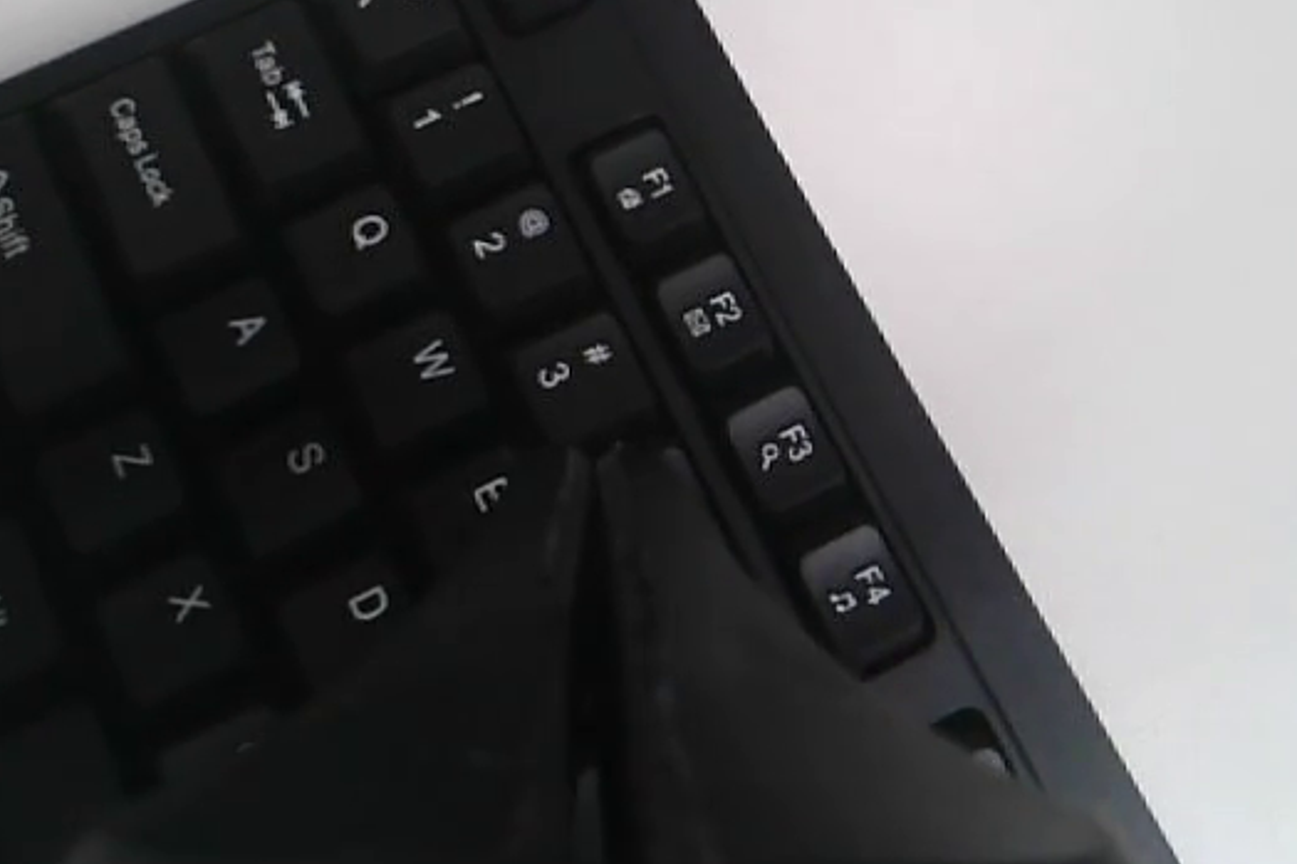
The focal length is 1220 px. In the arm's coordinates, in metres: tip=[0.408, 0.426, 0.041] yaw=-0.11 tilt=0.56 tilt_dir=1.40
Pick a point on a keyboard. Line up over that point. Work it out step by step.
Keyboard: pixel (231, 360)
Where the gripper would land: (564, 573)
Offset right in the image: about -0.043 m
Offset up in the image: about 0.026 m
Image right, in the arm's axes = (cos(yaw), sin(yaw)) = (cos(-0.11), sin(-0.11)) = (0.994, -0.110)
Image up, in the arm's axes = (-sin(yaw), cos(yaw)) = (0.110, 0.994)
Move = offset right * image right + offset up * image up = -0.043 * (0.994, -0.110) + 0.026 * (0.110, 0.994) = (-0.040, 0.031) m
Target = tip + move = (0.408, 0.426) + (-0.040, 0.031) = (0.368, 0.457) m
Length of the move = sqrt((-0.040)^2 + 0.031^2) = 0.051 m
Already lined up (within 0.02 m)? 0.051 >= 0.02, so no
